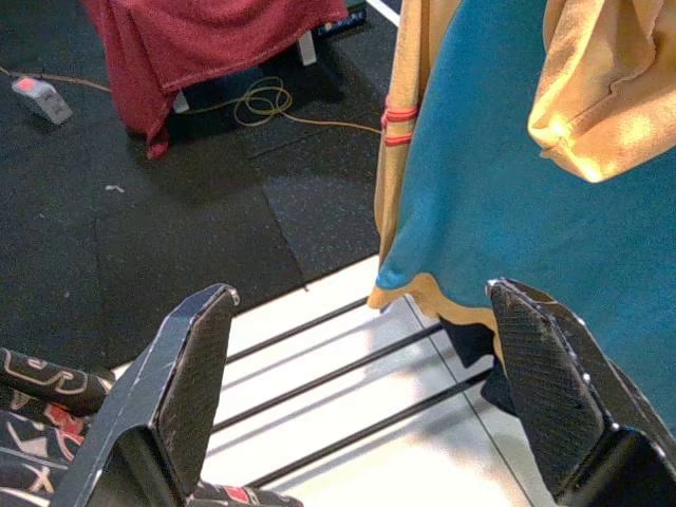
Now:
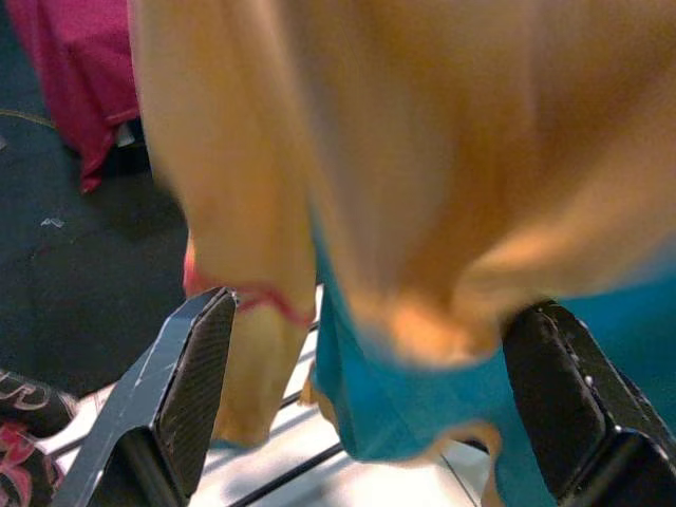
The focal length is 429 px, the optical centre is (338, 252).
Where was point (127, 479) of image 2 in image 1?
on the gripper
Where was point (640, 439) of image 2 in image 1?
on the gripper
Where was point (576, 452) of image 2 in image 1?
on the gripper
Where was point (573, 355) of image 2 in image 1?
on the gripper
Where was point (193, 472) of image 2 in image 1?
on the gripper
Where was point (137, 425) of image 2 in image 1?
on the gripper
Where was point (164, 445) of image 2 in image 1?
on the gripper
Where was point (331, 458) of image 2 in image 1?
[377, 427]
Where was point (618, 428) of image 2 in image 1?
on the gripper
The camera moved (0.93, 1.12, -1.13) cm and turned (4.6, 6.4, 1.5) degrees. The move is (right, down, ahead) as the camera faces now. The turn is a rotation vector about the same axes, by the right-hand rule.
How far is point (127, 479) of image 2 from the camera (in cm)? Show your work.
Match in image 1: it moves with the camera, so can't triangulate
Depth by eye ~ 6.3 cm
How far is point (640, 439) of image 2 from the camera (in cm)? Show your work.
Match in image 1: it moves with the camera, so can't triangulate
Depth by eye ~ 6.4 cm
